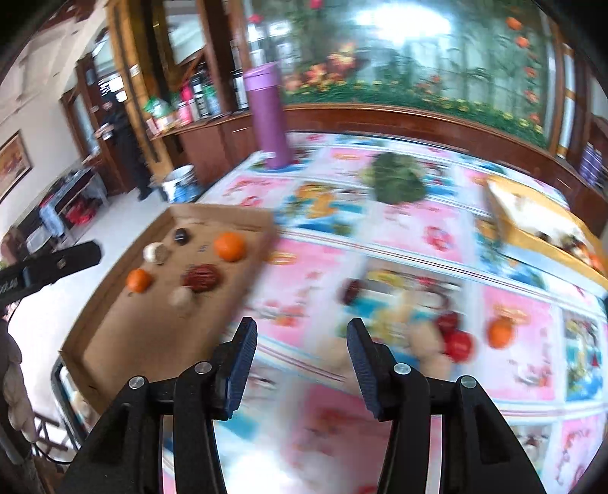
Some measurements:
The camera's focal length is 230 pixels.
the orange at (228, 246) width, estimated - 4cm
